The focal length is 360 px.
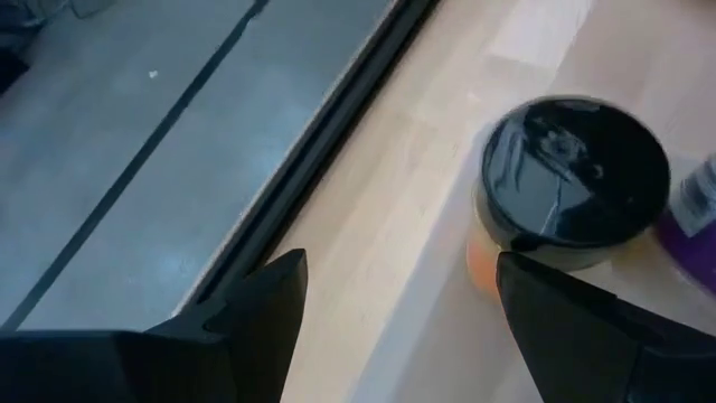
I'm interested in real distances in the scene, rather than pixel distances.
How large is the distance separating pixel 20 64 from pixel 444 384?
9.088 feet

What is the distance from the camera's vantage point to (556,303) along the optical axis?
77mm

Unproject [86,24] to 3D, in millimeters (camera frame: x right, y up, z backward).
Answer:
(-1525, 1008, -1989)

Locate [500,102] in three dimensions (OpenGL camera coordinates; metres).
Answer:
(0.090, 0.067, -0.233)

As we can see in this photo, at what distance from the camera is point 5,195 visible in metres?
1.664

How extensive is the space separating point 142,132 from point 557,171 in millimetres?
1814

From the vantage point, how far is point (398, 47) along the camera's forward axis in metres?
0.263

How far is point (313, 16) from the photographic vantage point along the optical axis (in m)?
1.559

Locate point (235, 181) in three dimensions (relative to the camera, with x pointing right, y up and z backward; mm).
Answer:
(-465, 87, -1338)

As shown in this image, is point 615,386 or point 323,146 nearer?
point 615,386

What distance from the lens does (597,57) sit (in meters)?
0.229

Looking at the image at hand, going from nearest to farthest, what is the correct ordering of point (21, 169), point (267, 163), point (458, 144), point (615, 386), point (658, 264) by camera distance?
point (615, 386) → point (658, 264) → point (458, 144) → point (267, 163) → point (21, 169)

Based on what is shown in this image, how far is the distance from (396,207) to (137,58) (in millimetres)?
2052

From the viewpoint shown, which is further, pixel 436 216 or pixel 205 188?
pixel 205 188

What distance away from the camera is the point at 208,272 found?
222mm

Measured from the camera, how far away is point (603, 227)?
0.088 metres

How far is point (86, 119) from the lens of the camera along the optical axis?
1705 millimetres

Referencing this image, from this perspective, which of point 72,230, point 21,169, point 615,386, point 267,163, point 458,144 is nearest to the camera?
point 615,386

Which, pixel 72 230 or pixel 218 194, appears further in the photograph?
pixel 72 230

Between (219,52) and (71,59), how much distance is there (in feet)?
3.102

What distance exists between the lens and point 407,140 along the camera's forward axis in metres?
0.239

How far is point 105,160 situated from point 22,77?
0.959m

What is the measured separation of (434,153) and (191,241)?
126.3 centimetres
